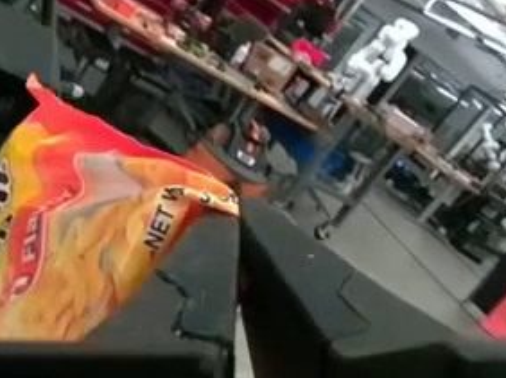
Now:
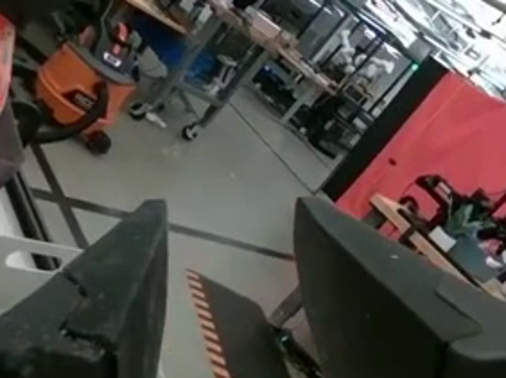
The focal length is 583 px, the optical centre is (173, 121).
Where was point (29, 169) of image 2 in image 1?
hidden
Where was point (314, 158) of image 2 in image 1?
[459, 263]
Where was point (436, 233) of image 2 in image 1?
out of view
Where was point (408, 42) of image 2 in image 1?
out of view
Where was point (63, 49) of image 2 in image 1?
[197, 147]
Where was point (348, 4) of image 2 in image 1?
[489, 96]
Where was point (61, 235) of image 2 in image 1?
hidden
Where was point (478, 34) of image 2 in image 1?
out of view
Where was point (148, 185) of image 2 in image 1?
hidden
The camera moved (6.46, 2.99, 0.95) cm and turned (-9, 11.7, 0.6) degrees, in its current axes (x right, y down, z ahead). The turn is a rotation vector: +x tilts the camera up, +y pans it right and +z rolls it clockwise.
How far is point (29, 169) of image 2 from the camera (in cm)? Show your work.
In image 1: hidden, so can't triangulate
Depth ≈ 246.8 cm
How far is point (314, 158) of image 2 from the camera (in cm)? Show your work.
In image 1: (459, 263)
Lens distortion: small
With the camera's turn undone = (459, 263) rotated by (9, -11.7, -0.6) degrees = (319, 160)
Parallax in x = 319 − 314 = 5 px, too small to triangulate
Depth ≈ 534.5 cm
